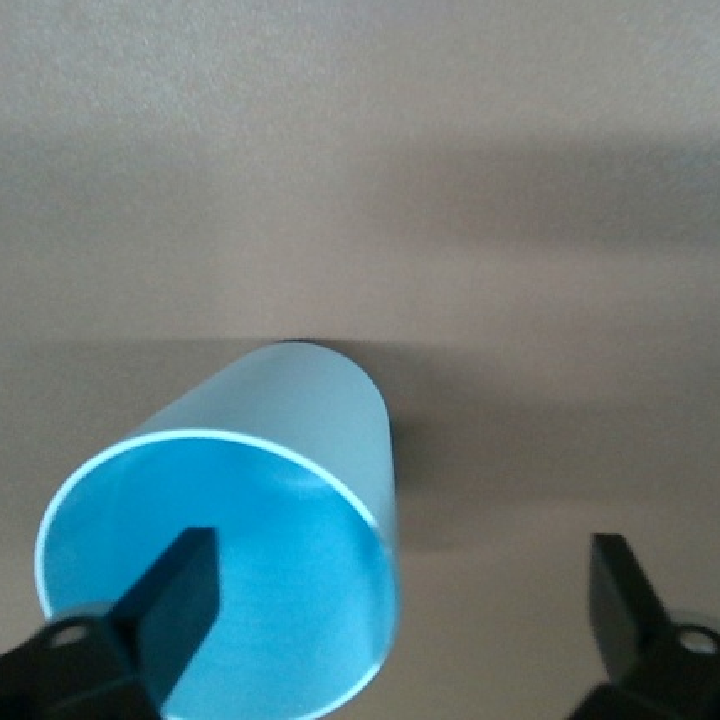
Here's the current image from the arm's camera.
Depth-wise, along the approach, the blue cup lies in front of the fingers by 0.019 meters.
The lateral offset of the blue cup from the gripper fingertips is 0.031 meters left.
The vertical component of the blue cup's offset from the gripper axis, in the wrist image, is 0.013 meters down.
